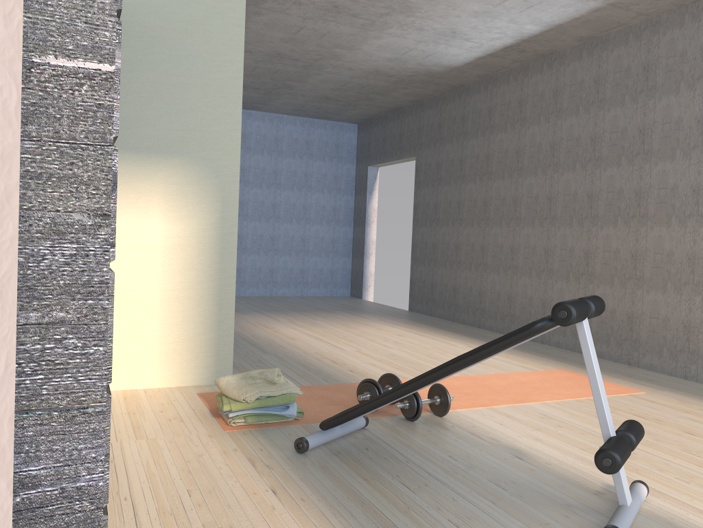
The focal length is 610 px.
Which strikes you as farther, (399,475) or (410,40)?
(410,40)

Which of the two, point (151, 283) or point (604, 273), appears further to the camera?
point (604, 273)

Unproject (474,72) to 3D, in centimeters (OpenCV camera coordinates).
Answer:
(132, -205, 654)

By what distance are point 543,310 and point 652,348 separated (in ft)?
4.04

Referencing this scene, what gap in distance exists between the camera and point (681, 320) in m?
4.51

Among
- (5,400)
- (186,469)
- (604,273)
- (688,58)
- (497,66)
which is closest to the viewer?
(5,400)

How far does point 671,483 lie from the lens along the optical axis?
8.01ft

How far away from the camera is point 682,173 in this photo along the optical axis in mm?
4532

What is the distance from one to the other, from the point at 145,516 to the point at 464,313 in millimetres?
5412

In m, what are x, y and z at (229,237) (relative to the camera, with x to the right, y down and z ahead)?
(-0.74, -0.16, 3.71)

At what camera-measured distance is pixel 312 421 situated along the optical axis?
305 cm

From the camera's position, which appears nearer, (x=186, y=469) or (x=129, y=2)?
(x=186, y=469)

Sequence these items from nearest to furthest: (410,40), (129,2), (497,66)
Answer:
1. (129,2)
2. (410,40)
3. (497,66)

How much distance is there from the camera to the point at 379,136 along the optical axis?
9.06 meters

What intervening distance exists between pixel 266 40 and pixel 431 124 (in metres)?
2.70

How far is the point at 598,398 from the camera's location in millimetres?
2107

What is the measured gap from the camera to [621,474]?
2.07 m

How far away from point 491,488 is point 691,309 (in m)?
2.93

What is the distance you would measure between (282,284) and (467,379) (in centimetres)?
556

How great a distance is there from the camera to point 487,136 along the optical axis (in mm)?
6681

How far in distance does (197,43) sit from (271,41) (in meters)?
2.38

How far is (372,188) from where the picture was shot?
944 centimetres

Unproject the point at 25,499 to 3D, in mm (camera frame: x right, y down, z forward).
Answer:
(-319, 230, 597)
